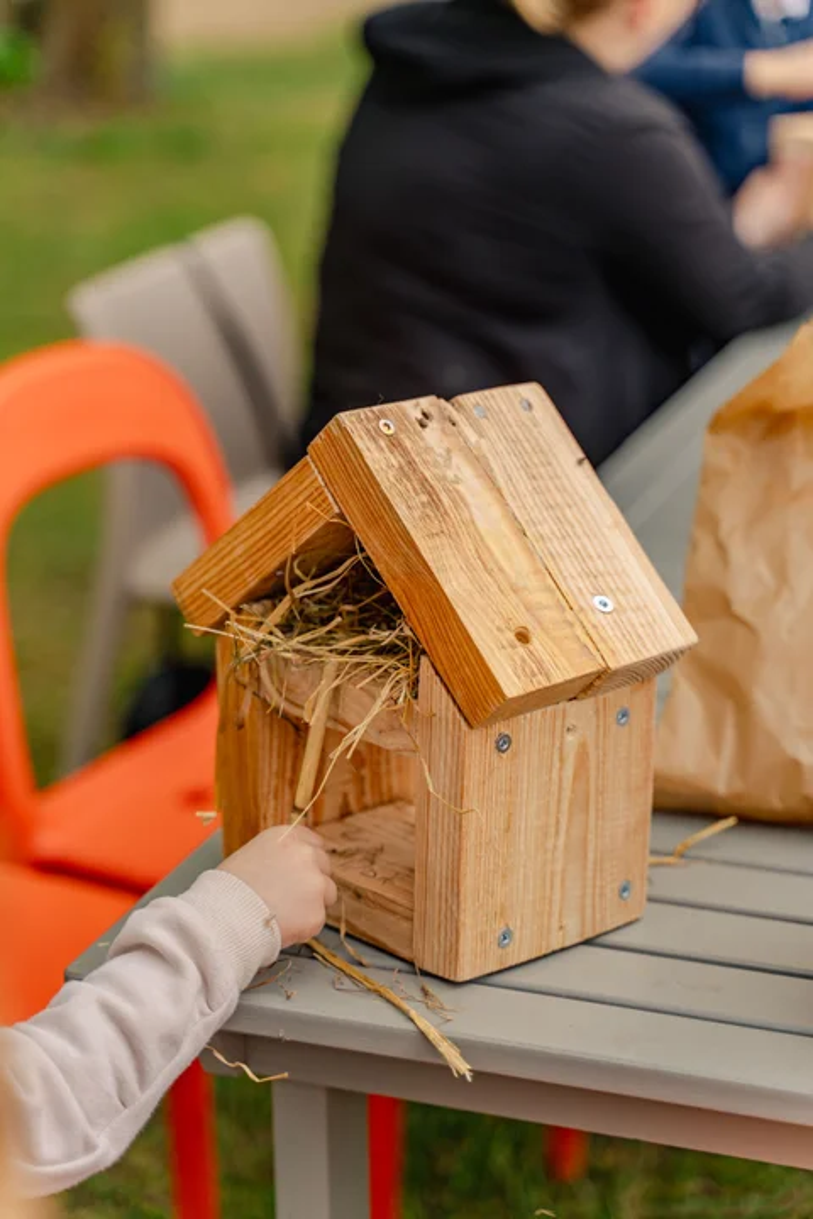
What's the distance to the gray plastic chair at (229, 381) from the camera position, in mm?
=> 2508 mm
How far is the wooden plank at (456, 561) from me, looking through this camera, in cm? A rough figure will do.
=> 107 cm
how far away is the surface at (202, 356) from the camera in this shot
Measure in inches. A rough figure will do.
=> 96 in
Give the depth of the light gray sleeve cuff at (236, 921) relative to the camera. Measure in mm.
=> 1090 mm
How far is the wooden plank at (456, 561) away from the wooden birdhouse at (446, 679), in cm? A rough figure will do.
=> 5 cm
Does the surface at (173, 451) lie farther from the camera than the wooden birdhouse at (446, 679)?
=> Yes
